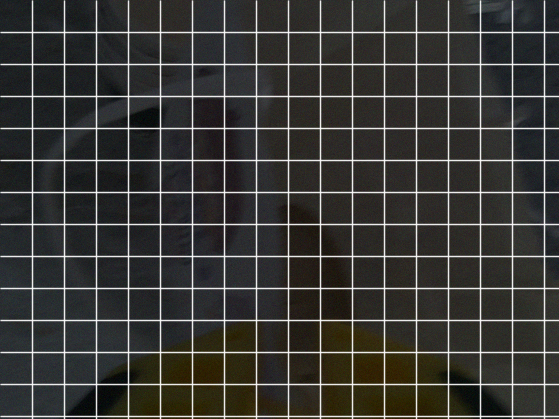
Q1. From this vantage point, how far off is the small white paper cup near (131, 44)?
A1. Approx. 19.4 centimetres

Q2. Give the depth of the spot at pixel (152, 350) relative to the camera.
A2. Approx. 31.2 centimetres

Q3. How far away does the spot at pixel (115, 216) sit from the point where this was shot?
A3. Approx. 32.1 centimetres

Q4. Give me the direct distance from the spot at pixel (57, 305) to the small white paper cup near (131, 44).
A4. Approx. 22.5 centimetres

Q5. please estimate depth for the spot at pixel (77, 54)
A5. Approx. 33.4 centimetres

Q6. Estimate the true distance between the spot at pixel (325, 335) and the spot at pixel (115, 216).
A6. Approx. 29.6 centimetres

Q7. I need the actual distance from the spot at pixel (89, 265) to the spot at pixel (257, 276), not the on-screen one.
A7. Approx. 26.0 centimetres

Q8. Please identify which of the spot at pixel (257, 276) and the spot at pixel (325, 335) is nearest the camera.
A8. The spot at pixel (325, 335)

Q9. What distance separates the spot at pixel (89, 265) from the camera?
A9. Approx. 30.4 centimetres

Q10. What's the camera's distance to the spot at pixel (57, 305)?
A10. Approx. 28.8 centimetres

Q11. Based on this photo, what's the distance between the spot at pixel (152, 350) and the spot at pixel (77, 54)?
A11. Approx. 29.5 centimetres

